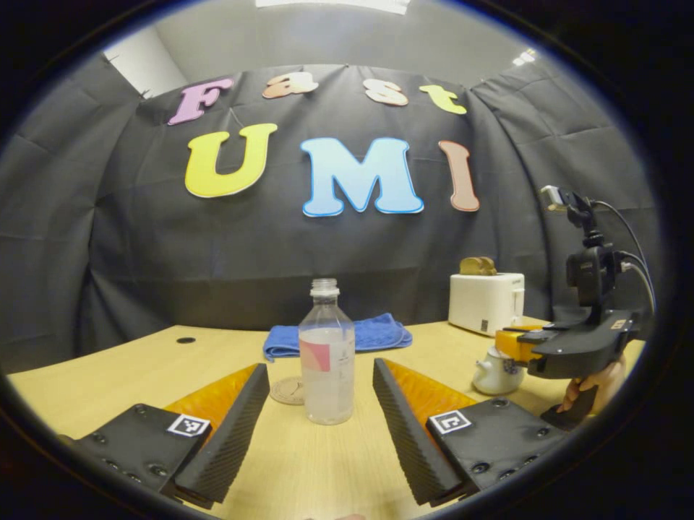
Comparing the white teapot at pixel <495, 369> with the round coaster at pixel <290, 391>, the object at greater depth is the round coaster.
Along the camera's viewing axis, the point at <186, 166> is 64 centimeters out.
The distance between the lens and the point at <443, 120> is 77 centimeters.
